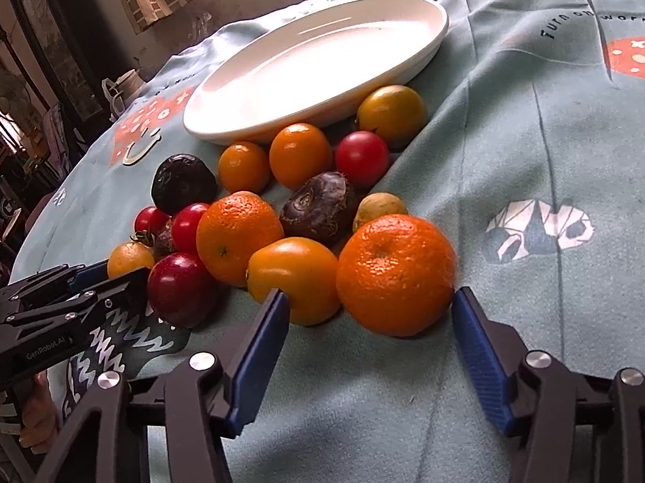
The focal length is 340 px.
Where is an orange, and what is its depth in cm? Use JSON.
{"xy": [395, 277], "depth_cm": 11.1}
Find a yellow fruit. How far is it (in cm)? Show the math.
Location: (380, 203)
Opposite edges: (355, 215), (401, 199)
Apparent size = √((401 - 355)² + (215 - 199)²) = 49 px
Real size ≈ 2.2 cm
Distance from the camera = focal length × real size / apparent size = 340 × 2.2 / 49 = 15.3 cm
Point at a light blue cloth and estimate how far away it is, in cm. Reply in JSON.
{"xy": [618, 213], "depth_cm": 11.3}
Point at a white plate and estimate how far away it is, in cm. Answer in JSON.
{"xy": [312, 69], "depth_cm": 30.7}
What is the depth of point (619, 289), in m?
0.094
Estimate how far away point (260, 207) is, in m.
0.154
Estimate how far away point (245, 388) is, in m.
0.074
